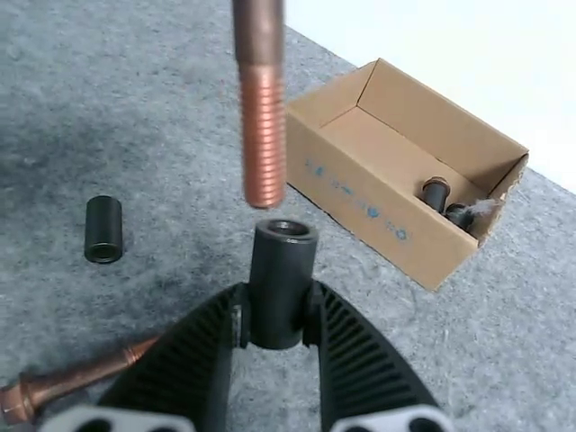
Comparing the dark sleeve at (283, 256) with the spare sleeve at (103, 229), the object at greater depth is the spare sleeve.
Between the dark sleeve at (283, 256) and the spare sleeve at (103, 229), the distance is 142 millimeters.
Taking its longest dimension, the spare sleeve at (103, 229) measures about 39 millimeters.
